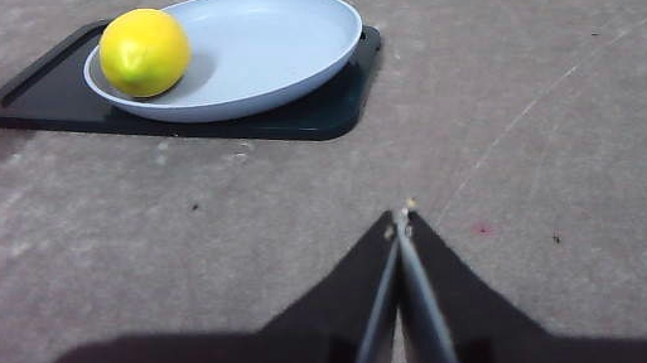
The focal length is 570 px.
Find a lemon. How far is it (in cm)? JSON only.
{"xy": [144, 48], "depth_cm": 37.0}
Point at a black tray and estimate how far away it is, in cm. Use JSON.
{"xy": [49, 97], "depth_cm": 41.0}
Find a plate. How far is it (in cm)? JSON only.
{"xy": [268, 47], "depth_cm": 45.6}
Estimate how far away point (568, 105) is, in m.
0.40
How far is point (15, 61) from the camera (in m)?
0.47
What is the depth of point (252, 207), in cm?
31.8
